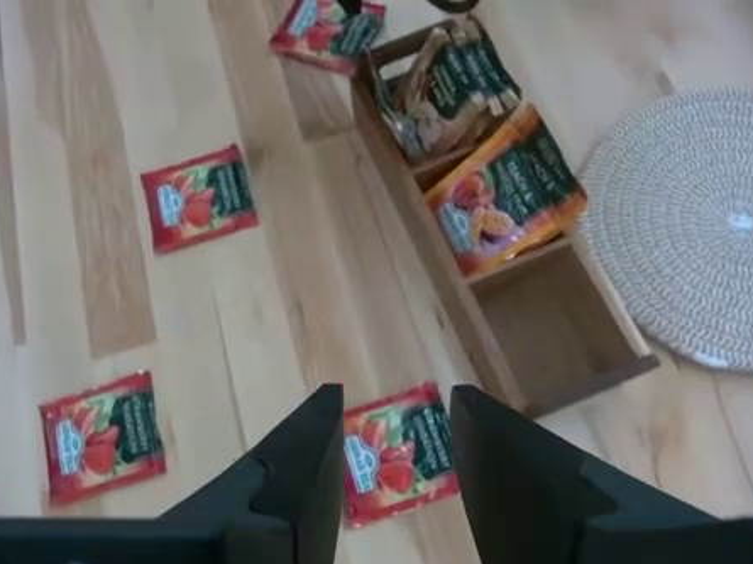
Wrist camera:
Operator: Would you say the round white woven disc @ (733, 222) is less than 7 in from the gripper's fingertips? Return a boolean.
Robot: false
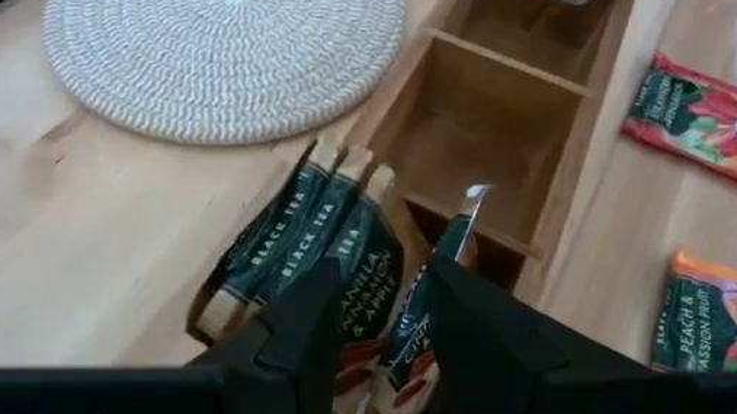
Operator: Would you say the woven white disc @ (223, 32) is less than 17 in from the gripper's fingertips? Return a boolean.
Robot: true
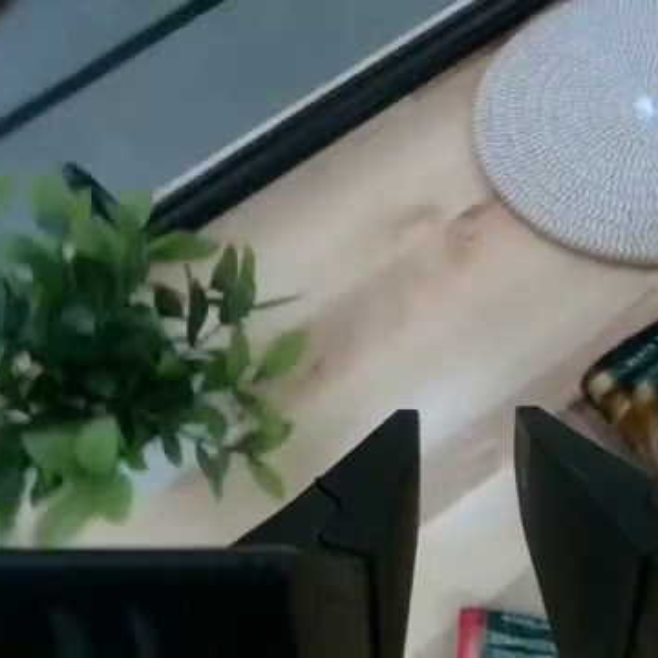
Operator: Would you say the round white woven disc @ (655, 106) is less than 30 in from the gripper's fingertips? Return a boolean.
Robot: true
